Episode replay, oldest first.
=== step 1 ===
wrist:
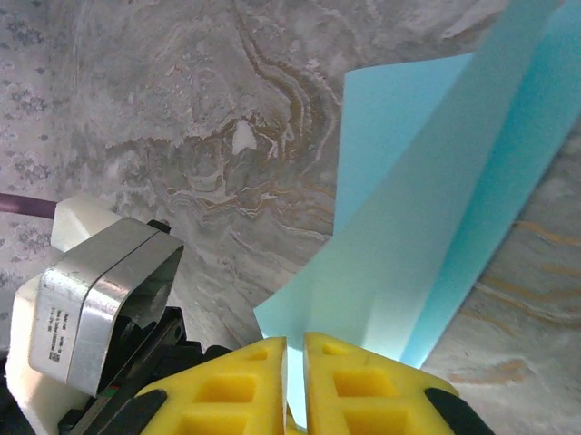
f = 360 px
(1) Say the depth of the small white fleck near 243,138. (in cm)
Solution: 18.9
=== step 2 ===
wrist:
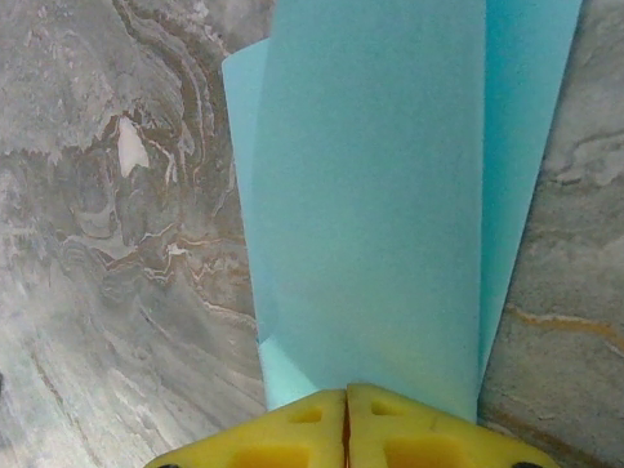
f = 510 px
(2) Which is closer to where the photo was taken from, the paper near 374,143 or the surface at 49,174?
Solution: paper near 374,143
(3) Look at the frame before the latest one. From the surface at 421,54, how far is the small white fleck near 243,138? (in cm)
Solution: 10.1
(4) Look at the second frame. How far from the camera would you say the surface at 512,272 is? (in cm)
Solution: 6.8
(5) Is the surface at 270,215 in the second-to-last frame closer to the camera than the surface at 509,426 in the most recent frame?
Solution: No.
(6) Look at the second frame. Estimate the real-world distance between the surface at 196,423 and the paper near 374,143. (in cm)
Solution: 11.2
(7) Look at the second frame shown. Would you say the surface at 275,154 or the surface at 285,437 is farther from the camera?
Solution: surface at 275,154
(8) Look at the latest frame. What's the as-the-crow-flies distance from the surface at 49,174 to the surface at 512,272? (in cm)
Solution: 21.7
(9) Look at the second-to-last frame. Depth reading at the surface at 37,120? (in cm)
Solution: 59.2
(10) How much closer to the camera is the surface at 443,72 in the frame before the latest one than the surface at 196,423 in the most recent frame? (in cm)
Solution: 4.5
